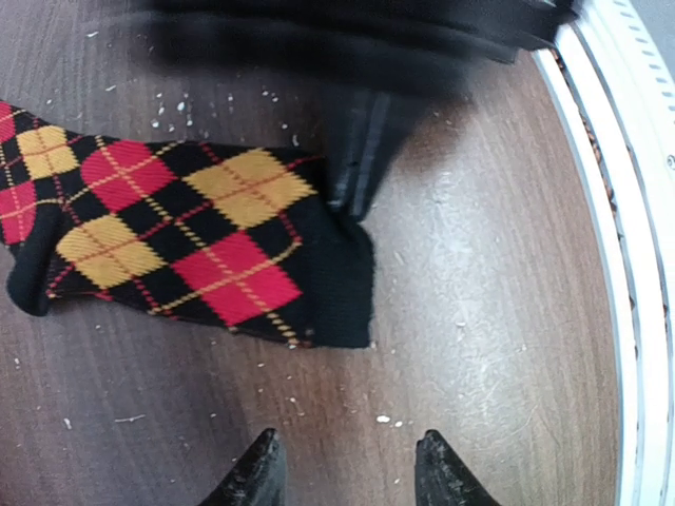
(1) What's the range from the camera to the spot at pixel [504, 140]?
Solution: 15.0 cm
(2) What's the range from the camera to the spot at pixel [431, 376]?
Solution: 14.1 cm
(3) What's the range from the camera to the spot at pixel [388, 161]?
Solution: 10.9 cm
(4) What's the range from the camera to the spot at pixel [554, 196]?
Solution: 14.9 cm
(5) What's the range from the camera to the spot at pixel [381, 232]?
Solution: 14.5 cm
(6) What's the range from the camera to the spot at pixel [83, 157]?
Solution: 14.0 cm
